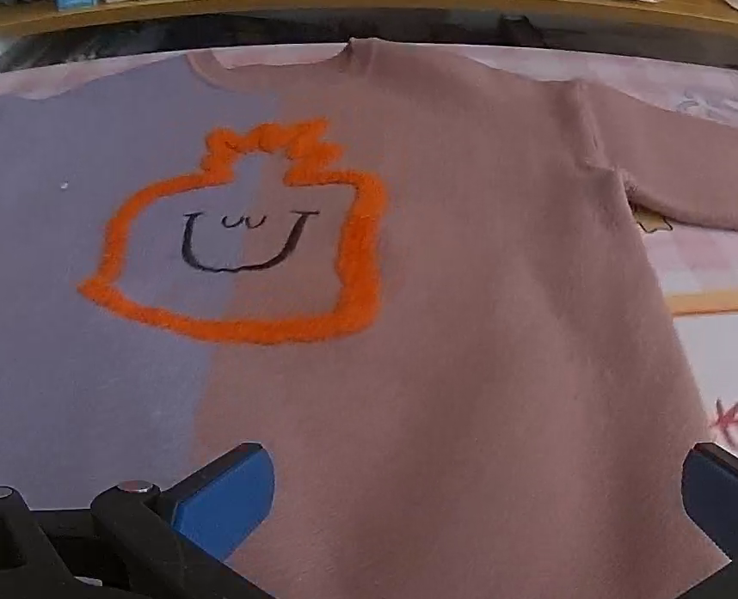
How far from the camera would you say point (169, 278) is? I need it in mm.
284

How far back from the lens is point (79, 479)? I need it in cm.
19.7

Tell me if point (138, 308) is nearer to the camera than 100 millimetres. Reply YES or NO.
NO

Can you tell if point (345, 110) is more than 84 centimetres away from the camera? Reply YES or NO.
NO

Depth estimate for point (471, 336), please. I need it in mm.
250

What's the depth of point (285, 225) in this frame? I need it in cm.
30.9

